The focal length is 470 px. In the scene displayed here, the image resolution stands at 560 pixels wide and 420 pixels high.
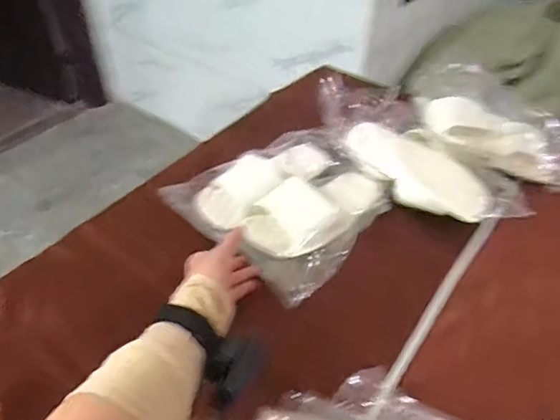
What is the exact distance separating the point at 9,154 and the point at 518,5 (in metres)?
2.036

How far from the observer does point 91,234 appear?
0.653 metres

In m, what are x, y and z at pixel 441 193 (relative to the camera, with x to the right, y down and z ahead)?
(0.239, -0.024, 0.697)

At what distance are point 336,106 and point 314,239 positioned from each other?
241mm

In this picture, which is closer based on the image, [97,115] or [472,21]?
[472,21]

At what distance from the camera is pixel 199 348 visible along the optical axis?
40.8 centimetres

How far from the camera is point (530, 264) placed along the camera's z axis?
0.663 m

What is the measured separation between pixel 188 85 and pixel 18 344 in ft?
6.929

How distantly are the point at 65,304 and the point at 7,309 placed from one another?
6.5 centimetres

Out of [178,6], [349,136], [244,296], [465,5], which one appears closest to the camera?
[244,296]

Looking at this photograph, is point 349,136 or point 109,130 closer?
point 349,136

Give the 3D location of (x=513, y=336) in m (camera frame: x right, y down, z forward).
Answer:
(0.279, 0.151, 0.561)

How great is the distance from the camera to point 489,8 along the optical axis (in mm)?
1609

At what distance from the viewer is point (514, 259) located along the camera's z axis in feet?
2.166

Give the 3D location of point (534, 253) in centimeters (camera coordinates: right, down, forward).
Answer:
(36.8, 6.3, 67.9)

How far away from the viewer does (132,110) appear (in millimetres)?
2004

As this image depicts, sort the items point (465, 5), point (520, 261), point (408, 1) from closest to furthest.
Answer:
1. point (520, 261)
2. point (408, 1)
3. point (465, 5)

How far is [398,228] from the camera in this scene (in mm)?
684

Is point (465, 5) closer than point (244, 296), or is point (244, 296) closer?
point (244, 296)

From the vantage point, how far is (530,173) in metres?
0.708

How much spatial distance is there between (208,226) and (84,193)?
134.4 cm

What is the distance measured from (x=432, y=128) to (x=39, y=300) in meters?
0.639

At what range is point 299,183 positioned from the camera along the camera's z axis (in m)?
0.680
